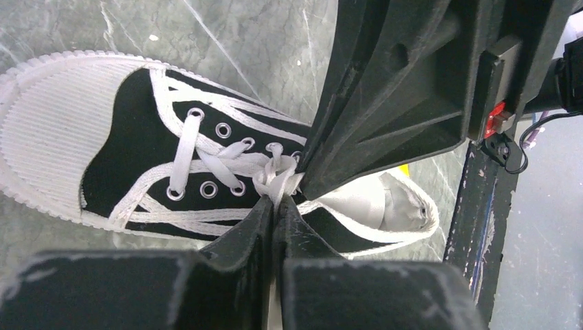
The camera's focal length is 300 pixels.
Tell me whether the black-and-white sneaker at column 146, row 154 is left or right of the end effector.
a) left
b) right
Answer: a
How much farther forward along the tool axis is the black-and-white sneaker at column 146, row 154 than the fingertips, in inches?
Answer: 0.5 inches
